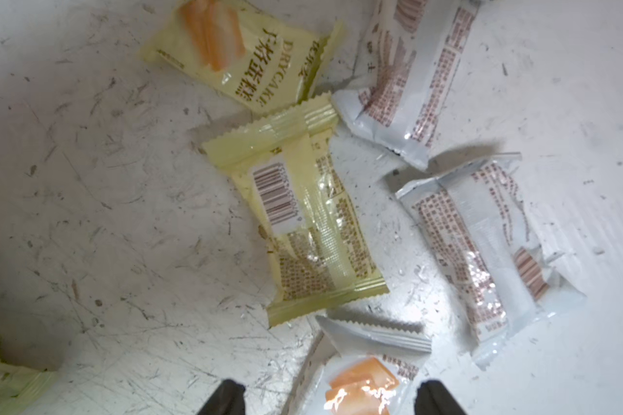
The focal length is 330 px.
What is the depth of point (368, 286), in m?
0.148
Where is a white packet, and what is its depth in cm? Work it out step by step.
Pixel: (463, 205)
Endpoints: (455, 169), (528, 323)
Size in the image = sqrt((528 - 455)^2 + (323 - 169)^2) = 170 px
True size ≈ 6.9 cm
Distance from the camera = focal length * true size / size in the image = 330 * 6.9 / 170 = 13.4 cm
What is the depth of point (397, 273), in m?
0.158
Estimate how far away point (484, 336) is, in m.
0.142
